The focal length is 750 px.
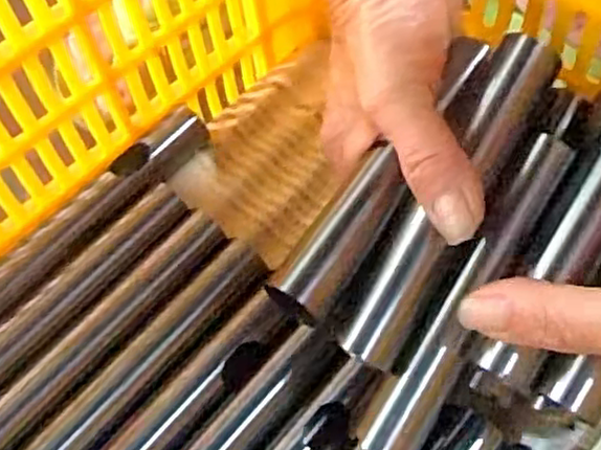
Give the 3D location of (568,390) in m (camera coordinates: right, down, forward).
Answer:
(0.095, 0.059, 0.264)

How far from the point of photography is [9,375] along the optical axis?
34.1 centimetres

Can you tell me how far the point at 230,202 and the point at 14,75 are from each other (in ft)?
0.41

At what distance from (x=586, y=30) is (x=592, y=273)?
4.42 inches

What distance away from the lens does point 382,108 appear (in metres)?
0.27

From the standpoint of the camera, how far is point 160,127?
0.40 metres

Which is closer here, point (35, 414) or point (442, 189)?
point (442, 189)

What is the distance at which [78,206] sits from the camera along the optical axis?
15.19 inches

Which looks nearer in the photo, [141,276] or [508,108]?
[508,108]

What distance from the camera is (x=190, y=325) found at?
0.35m

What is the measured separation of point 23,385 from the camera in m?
0.34

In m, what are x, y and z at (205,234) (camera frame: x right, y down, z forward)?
(-0.047, 0.005, 0.370)

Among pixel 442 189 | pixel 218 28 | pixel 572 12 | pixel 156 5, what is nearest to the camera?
pixel 442 189

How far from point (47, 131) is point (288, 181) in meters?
0.12

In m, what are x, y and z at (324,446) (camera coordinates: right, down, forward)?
(0.010, 0.091, 0.312)

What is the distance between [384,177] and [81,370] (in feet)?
0.54

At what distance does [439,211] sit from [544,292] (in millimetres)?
46

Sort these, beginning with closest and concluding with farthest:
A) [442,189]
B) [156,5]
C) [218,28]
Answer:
[442,189], [156,5], [218,28]

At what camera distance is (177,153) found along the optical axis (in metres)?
0.40

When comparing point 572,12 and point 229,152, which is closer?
point 572,12

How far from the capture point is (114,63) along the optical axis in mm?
362

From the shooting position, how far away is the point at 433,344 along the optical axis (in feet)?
0.93

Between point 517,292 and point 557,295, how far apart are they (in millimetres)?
13
